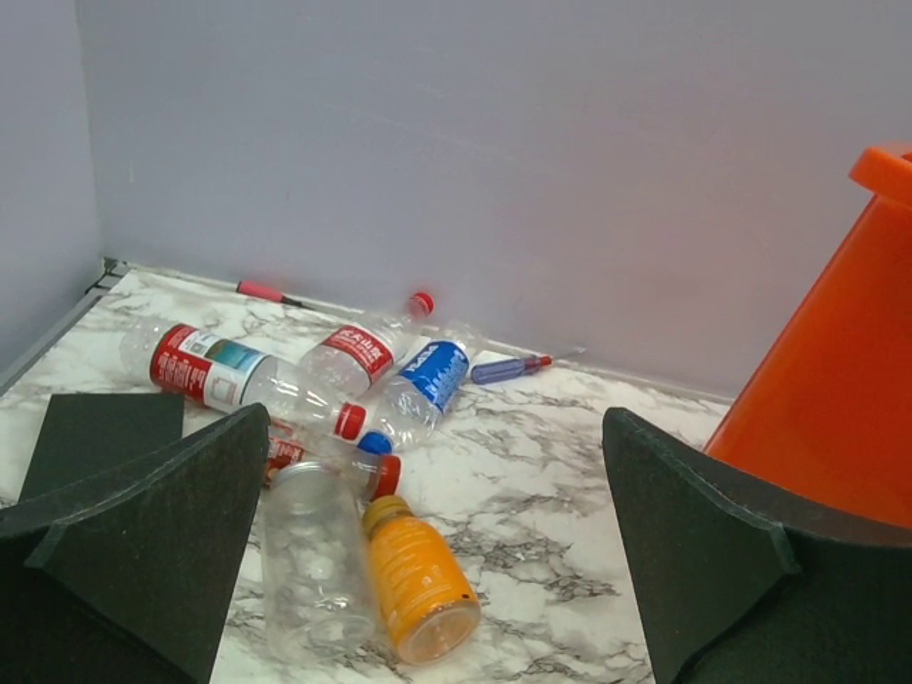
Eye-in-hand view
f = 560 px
1. In metres, what are the coordinates of the blue label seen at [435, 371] in a camera-aligned frame (x right, y up, z backward) whose origin is the gripper's fingertip point?
(-0.020, -0.004, -0.438)
2. If the gripper's fingertips are the origin and the axes are the camera's (x right, y up, z backward), what are the orange-tinted bottle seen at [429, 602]'s coordinates in metres?
(-0.014, -0.146, -0.214)
